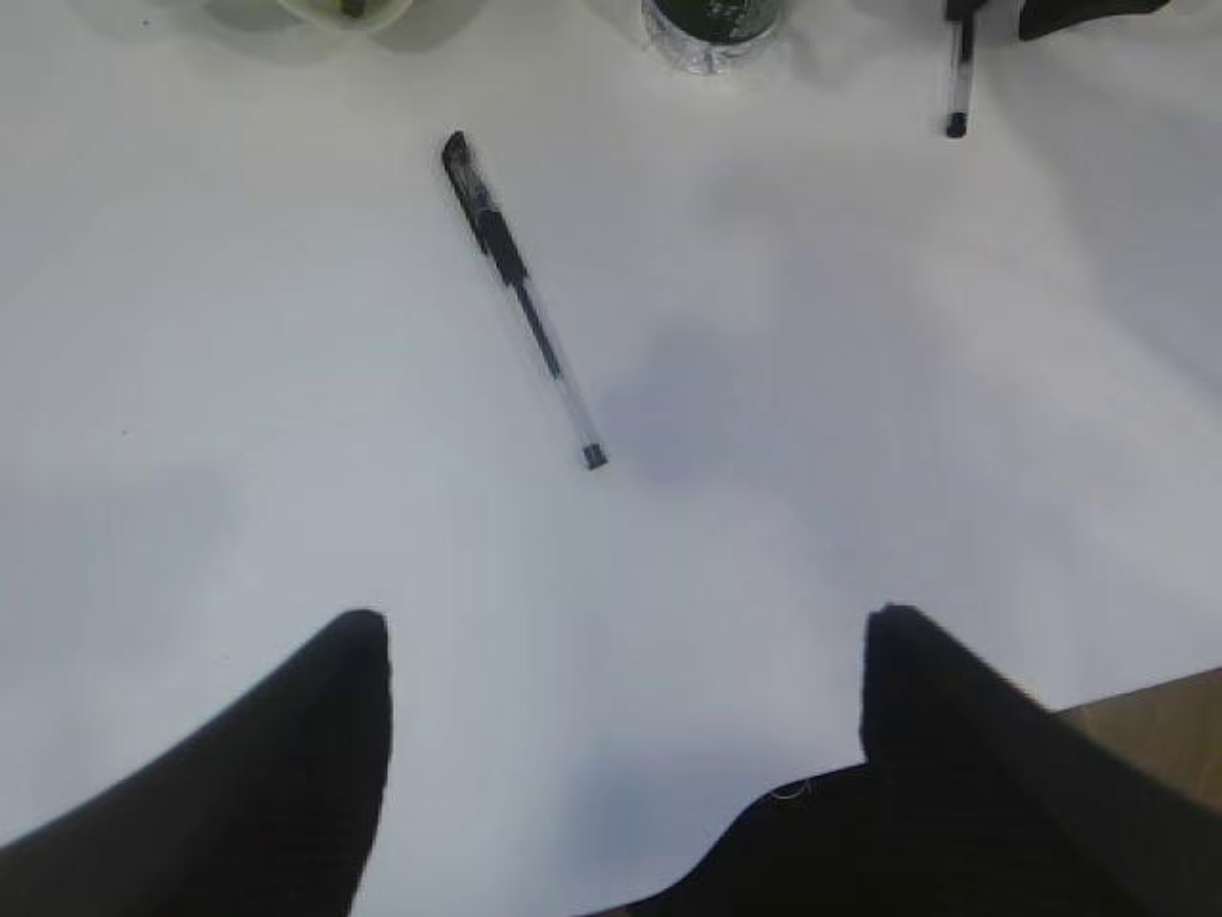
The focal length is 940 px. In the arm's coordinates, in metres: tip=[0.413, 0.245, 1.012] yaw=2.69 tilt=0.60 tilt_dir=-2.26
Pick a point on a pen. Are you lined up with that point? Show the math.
Pen: at (489, 228)
Going straight down, the gripper lands at: (517, 647)
Error right in the image ≈ -0.017 m
Error up in the image ≈ 0.166 m
Image right, in the arm's axes = (cos(yaw), sin(yaw)) = (cos(2.69), sin(2.69)) = (-0.900, 0.436)
Image up, in the arm's axes = (-sin(yaw), cos(yaw)) = (-0.436, -0.900)
Move = error right * image right + error up * image up = -0.017 * (-0.900, 0.436) + 0.166 * (-0.436, -0.900) = (-0.057, -0.157) m
Target = tip + move = (0.413, 0.245) + (-0.057, -0.157) = (0.356, 0.088) m
Distance to move = sqrt((-0.057)^2 + (-0.157)^2) = 0.167 m
Lined up (within 0.02 m)? 0.167 >= 0.02, so no
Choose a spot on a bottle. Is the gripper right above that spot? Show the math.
Bottle: at (711, 37)
Going straight down, the gripper lands at: (517, 647)
Error right in the image ≈ 0.070 m
Error up in the image ≈ 0.247 m
Image right, in the arm's axes = (cos(yaw), sin(yaw)) = (cos(2.69), sin(2.69)) = (-0.900, 0.436)
Image up, in the arm's axes = (-sin(yaw), cos(yaw)) = (-0.436, -0.900)
Move = error right * image right + error up * image up = 0.070 * (-0.900, 0.436) + 0.247 * (-0.436, -0.900) = (-0.171, -0.192) m
Target = tip + move = (0.413, 0.245) + (-0.171, -0.192) = (0.242, 0.053) m
Distance to move = sqrt((-0.171)^2 + (-0.192)^2) = 0.257 m
Lined up (within 0.02 m)? 0.257 >= 0.02, so no
